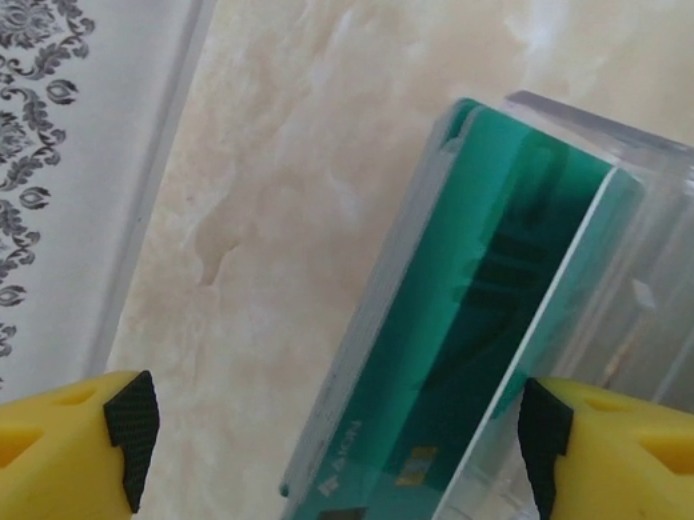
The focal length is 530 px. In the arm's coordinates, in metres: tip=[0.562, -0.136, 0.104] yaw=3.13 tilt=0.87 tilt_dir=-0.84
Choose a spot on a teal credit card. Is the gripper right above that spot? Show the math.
Teal credit card: pixel (501, 192)
Spot straight below the gripper: (352, 397)
Offset right in the picture ≈ 0.027 m
Offset up in the picture ≈ 0.037 m
Picture right, in the arm's axes = (cos(yaw), sin(yaw)) = (cos(3.13), sin(3.13)) = (-1.000, 0.012)
Picture up, in the arm's axes = (-sin(yaw), cos(yaw)) = (-0.012, -1.000)
Move = offset right · picture right + offset up · picture up = 0.027 · (-1.000, 0.012) + 0.037 · (-0.012, -1.000) = (-0.027, -0.037) m
New position = tip + move = (0.562, -0.136) + (-0.027, -0.037) = (0.535, -0.173) m
Length of the move = √((-0.027)² + (-0.037)²) = 0.046 m
Lined up (within 0.02 m)? 0.046 ≥ 0.02, so no
